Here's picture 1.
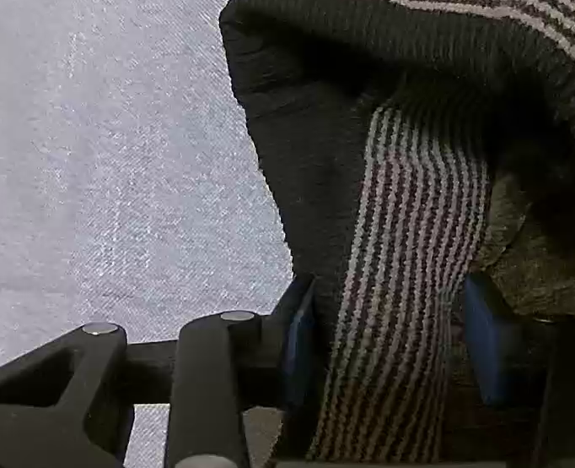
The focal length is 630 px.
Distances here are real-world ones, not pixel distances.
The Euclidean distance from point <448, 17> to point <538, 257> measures 7 cm.
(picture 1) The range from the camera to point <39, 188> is 24 cm.
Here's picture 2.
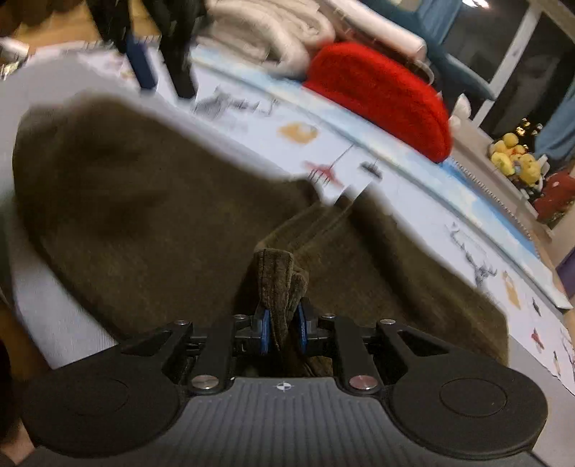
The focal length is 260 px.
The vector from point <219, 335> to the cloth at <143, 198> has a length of 17 cm.
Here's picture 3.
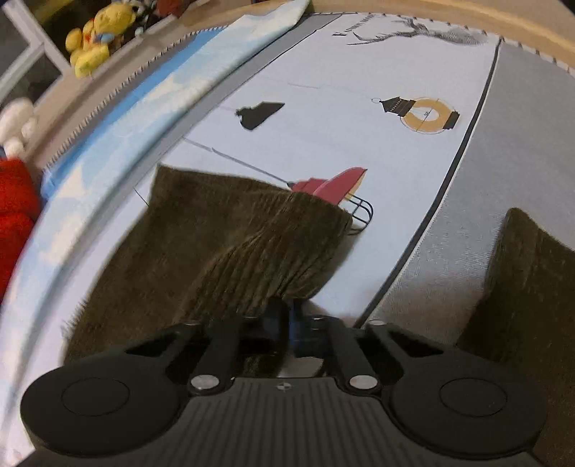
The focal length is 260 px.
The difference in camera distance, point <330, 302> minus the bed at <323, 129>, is -7 cm.
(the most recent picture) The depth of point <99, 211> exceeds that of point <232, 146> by 6 cm.
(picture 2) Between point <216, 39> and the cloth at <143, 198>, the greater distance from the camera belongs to point <216, 39>.
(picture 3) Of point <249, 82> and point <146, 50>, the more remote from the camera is point <146, 50>.
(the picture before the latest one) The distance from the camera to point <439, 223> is 48 cm.
